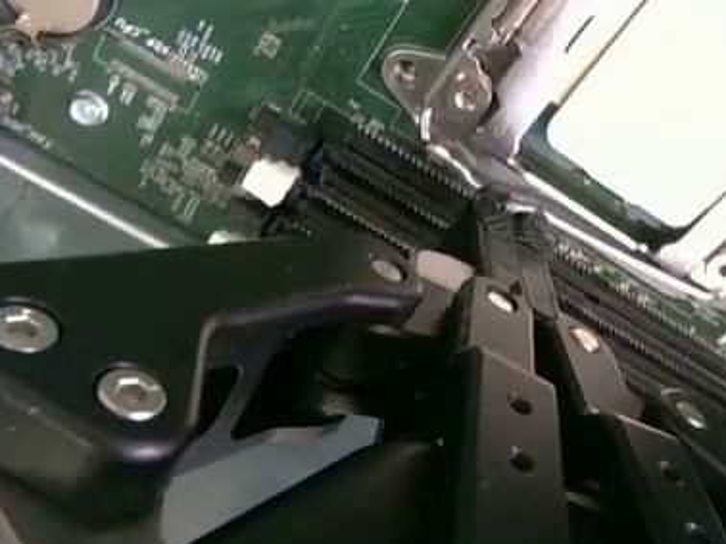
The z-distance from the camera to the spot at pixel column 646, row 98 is 5.6 inches.
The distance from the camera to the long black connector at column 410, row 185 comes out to 6.6 inches.
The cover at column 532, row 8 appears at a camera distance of 5.4 inches.
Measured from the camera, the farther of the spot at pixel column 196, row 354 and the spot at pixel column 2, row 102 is the spot at pixel column 2, row 102.
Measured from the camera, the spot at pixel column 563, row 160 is 6.1 inches away.
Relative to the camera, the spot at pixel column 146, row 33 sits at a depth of 6.3 inches.
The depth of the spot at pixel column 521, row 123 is 5.9 inches.
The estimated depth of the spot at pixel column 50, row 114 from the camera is 6.9 inches.
